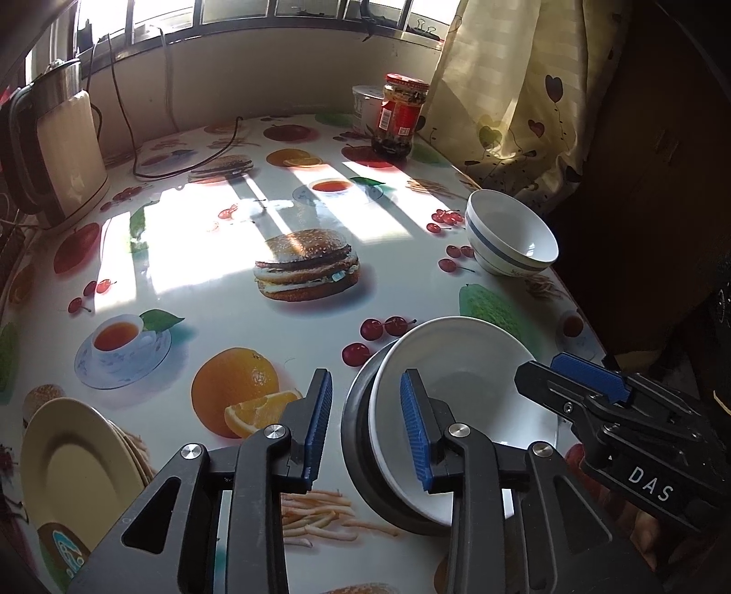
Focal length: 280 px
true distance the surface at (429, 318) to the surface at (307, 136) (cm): 37.2
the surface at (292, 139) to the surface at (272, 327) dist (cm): 35.0
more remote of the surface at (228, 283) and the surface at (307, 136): surface at (307, 136)
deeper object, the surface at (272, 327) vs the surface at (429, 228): surface at (429, 228)
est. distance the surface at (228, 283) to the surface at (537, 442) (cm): 23.3
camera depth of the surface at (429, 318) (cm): 23.4
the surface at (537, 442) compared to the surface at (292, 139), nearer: surface at (537, 442)
